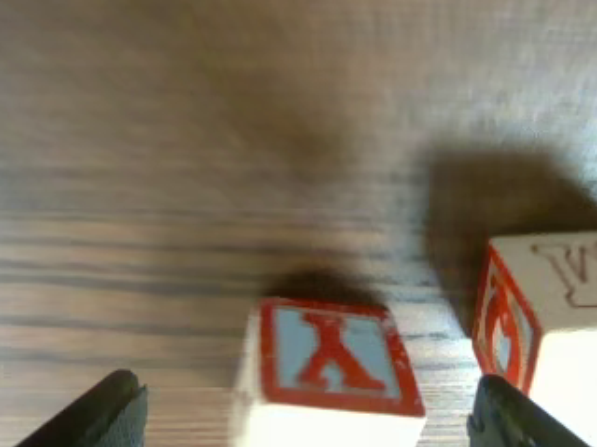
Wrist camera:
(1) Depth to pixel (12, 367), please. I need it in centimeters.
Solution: Approx. 13.2 centimeters
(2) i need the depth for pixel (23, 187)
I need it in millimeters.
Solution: Approx. 110 millimeters
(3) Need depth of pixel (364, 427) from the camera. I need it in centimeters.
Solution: Approx. 10.3 centimeters
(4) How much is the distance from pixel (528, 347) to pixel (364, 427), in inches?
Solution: Approx. 1.2 inches
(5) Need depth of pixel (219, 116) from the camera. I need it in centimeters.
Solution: Approx. 10.5 centimeters
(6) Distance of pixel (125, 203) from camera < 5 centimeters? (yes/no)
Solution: No
